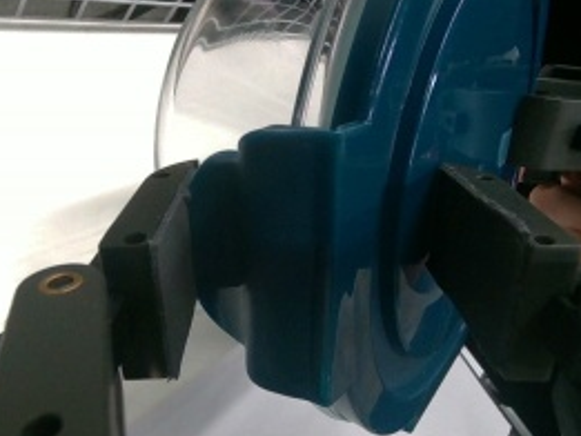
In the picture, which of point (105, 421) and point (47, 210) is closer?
point (105, 421)

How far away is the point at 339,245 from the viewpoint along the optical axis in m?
0.090

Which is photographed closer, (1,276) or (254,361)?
(254,361)

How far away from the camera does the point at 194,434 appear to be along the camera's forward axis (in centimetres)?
35.7

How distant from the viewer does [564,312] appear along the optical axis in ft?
0.253

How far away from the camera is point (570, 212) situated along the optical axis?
0.226m

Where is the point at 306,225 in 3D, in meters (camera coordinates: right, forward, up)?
(0.003, 0.089, -0.001)

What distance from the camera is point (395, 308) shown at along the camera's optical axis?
11.1cm

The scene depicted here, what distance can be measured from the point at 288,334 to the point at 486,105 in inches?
3.37

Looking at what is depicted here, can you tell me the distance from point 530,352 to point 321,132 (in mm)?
53

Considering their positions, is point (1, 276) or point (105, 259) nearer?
point (105, 259)

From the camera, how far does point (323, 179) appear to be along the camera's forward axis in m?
0.085

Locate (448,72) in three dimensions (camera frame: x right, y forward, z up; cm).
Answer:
(3.4, 10.4, 3.1)

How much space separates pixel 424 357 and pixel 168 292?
9.1 cm

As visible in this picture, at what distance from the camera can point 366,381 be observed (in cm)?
11.4

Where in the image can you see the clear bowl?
[250,54]

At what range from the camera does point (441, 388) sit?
1.844 feet

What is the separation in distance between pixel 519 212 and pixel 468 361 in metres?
0.606
